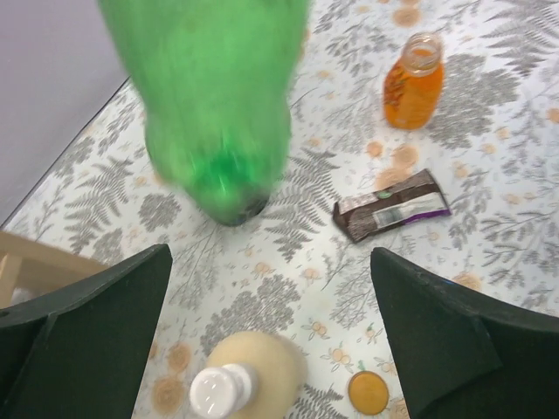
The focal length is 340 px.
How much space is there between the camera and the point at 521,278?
361mm

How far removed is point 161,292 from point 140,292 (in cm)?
2.3

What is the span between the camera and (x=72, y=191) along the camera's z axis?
0.517 metres

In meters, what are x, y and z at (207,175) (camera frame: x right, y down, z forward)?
(-0.021, -0.012, 0.109)

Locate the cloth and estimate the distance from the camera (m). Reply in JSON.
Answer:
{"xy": [301, 249], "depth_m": 0.417}

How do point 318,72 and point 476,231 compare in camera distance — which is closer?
point 476,231

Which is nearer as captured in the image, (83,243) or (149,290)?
(149,290)

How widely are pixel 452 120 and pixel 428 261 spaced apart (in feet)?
0.630

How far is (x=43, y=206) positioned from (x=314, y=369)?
0.460m

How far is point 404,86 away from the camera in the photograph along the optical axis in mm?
386

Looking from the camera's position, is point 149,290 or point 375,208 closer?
point 149,290

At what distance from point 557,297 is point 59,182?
66.3 centimetres

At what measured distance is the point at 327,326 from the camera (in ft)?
1.247

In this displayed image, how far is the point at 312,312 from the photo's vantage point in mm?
388

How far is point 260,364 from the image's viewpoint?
0.263m

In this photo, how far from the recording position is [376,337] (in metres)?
0.367

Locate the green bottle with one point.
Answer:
(214,105)

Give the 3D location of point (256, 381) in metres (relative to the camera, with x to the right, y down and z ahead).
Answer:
(-0.012, 0.124, 0.251)

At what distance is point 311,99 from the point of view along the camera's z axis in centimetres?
49.2
